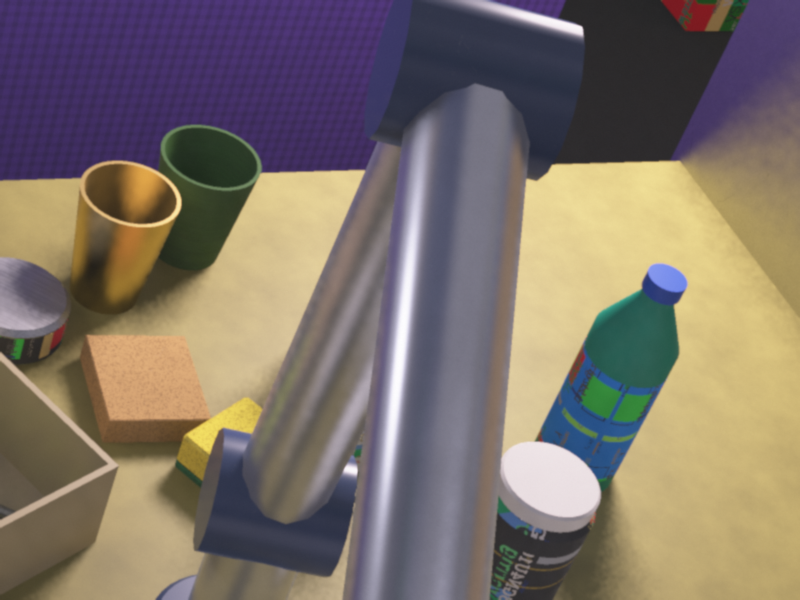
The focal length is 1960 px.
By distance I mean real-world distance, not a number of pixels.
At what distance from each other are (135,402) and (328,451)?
1.115 feet

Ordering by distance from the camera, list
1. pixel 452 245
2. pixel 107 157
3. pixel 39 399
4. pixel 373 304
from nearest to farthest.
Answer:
pixel 452 245 < pixel 373 304 < pixel 39 399 < pixel 107 157

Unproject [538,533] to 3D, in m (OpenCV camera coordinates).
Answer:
(0.092, 0.155, 1.300)

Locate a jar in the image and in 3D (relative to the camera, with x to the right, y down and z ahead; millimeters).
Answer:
[540,520], at (93, 146, 1293)

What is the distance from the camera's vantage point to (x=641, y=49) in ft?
12.68

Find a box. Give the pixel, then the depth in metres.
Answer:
(143, 387), 1.392 metres

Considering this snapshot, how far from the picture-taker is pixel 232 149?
1535mm

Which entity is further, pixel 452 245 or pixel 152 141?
pixel 152 141

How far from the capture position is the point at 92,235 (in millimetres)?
1421

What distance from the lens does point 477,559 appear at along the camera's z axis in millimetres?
748

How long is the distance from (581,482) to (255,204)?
439 mm

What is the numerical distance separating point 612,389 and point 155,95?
0.70 meters

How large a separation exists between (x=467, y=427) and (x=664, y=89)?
3.08 meters

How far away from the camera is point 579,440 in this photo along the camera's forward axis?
1.45m

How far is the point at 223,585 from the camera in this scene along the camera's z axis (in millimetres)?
1174

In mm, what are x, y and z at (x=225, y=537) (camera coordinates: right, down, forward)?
(-100, 137, 1126)

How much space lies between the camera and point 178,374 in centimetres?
141.3

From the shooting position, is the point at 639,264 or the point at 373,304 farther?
the point at 639,264

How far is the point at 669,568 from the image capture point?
145.2 cm
